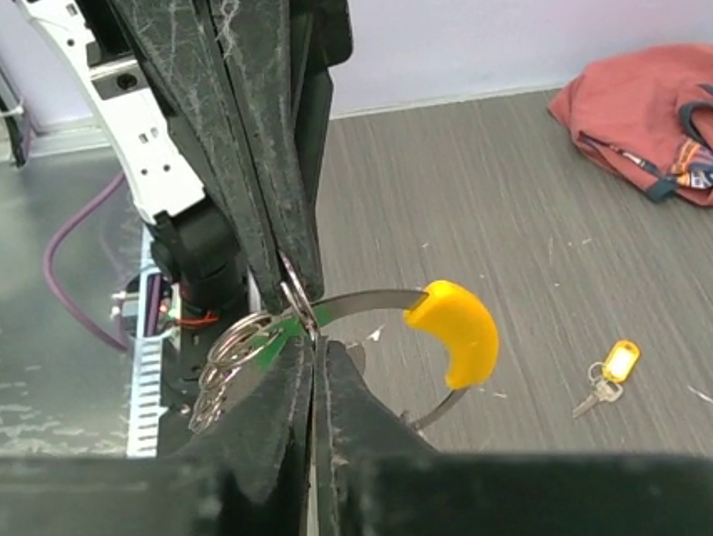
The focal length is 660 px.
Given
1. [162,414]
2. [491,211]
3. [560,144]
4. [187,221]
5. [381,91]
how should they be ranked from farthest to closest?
[381,91]
[560,144]
[491,211]
[162,414]
[187,221]

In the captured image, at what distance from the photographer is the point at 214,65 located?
5.52 inches

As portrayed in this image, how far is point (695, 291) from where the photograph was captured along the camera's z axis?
0.647 metres

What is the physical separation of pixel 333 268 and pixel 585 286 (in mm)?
252

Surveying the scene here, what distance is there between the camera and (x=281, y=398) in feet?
0.334

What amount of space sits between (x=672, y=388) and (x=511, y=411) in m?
0.143

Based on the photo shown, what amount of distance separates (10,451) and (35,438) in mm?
24

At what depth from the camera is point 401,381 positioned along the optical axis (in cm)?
60.5

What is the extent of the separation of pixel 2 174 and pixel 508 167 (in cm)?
61.7

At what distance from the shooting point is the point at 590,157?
0.757 meters

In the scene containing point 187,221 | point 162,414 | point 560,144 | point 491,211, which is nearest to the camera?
point 187,221

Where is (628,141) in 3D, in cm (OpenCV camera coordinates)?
(29.1, -13.6, 71.7)

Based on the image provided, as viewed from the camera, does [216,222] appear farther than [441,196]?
No

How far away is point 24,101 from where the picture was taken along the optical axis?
79.7 centimetres

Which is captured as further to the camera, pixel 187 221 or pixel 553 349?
pixel 553 349

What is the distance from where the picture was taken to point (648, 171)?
0.706m

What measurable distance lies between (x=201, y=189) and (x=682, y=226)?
0.492 meters

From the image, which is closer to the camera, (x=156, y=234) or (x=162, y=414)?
(x=156, y=234)

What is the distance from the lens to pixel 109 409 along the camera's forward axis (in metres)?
0.599

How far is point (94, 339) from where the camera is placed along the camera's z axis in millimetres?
645

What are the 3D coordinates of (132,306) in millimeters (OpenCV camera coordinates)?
(-232, 40, 668)

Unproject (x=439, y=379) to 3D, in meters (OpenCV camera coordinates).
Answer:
(0.076, 0.102, 0.604)

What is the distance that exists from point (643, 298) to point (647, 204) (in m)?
0.124
